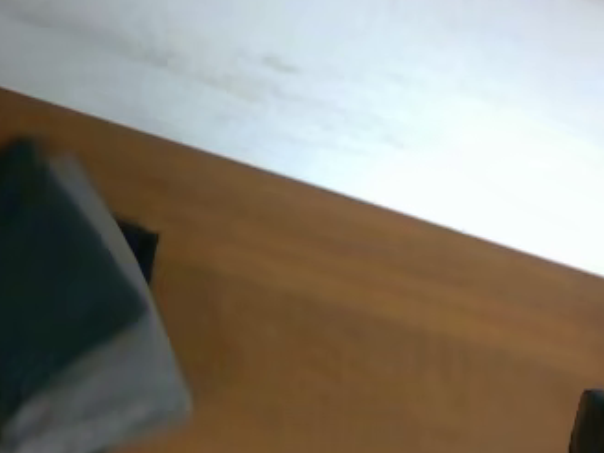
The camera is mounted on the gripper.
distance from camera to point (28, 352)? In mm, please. 454
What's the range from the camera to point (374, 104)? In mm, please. 628
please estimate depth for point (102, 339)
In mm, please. 494
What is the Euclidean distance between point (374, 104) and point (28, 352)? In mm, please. 403
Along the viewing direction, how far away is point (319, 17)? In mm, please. 547
